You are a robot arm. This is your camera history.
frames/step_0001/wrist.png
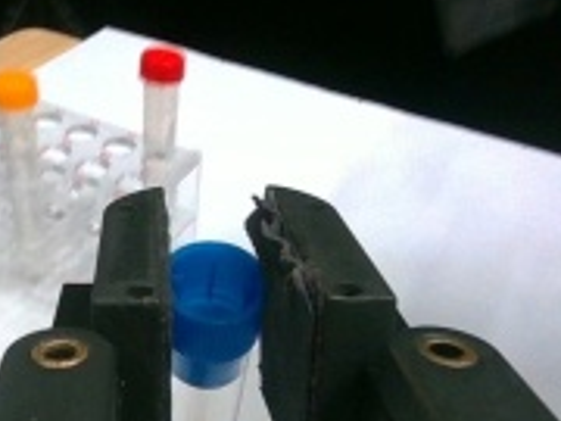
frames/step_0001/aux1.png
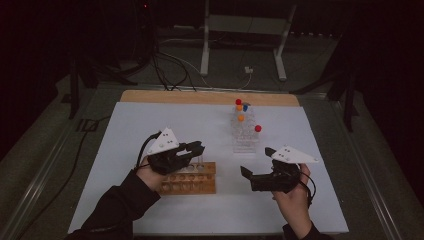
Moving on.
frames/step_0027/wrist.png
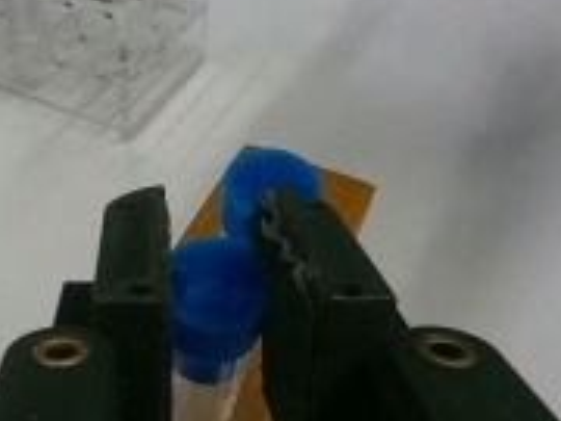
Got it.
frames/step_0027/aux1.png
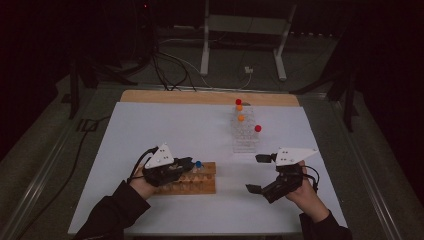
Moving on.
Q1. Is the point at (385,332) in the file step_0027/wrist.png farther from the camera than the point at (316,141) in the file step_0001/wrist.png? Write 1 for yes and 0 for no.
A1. 0

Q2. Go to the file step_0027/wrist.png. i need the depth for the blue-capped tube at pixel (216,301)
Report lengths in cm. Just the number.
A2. 9.0

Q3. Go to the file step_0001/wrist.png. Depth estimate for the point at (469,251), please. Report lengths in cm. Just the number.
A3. 43.3

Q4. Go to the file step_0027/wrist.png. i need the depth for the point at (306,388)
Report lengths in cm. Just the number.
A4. 7.5

